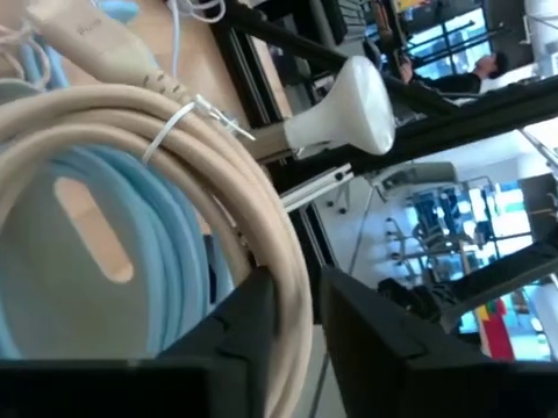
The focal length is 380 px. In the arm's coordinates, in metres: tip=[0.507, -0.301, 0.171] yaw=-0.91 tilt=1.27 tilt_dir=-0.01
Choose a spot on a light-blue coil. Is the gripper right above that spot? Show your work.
Light-blue coil: at (157, 244)
Where the gripper would land: (171, 297)
Error right in the image ~ -0.008 m
Error up in the image ~ 0.018 m
Image right, in the arm's axes = (cos(yaw), sin(yaw)) = (cos(-0.91), sin(-0.91)) = (0.614, -0.790)
Image up, in the arm's axes = (-sin(yaw), cos(yaw)) = (0.790, 0.614)
Move = error right * image right + error up * image up = -0.008 * (0.614, -0.790) + 0.018 * (0.790, 0.614) = (0.009, 0.017) m
New position = tip + move = (0.507, -0.301) + (0.009, 0.017) = (0.516, -0.284) m
Length of the move = sqrt(0.009**2 + 0.017**2) = 0.019 m
Lined up (within 0.02 m)? 0.019 < 0.02, so yes
